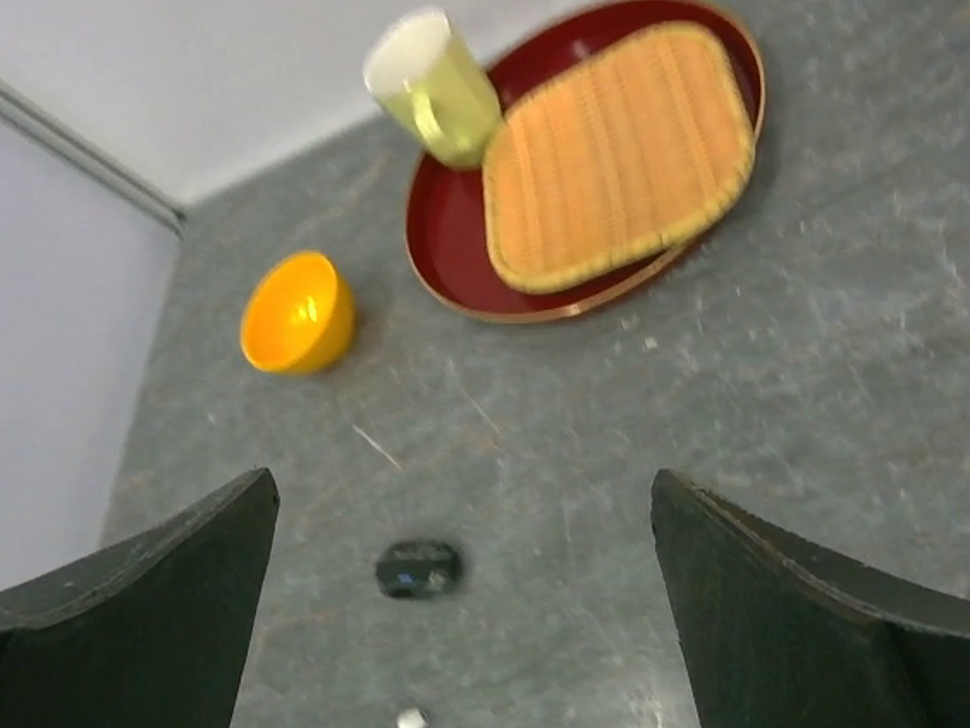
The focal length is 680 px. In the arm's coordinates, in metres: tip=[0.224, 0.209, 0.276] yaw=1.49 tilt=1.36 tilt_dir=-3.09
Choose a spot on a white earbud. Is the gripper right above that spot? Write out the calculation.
White earbud: pixel (411, 720)
Spot straight below the gripper: (740, 621)
Gap right in the picture ≈ -0.205 m
Gap up in the picture ≈ -0.046 m
Picture right, in the arm's axes = (cos(yaw), sin(yaw)) = (cos(1.49), sin(1.49)) = (0.081, 0.997)
Picture up, in the arm's axes = (-sin(yaw), cos(yaw)) = (-0.997, 0.081)
Move = gap right × picture right + gap up × picture up = -0.205 × (0.081, 0.997) + (-0.046) × (-0.997, 0.081) = (0.029, -0.208) m
Target = tip + move = (0.224, 0.209) + (0.029, -0.208) = (0.253, 0.001) m
Length of the move = √(0.029² + (-0.208)²) = 0.210 m
Lined up (within 0.02 m)? 0.210 ≥ 0.02, so no
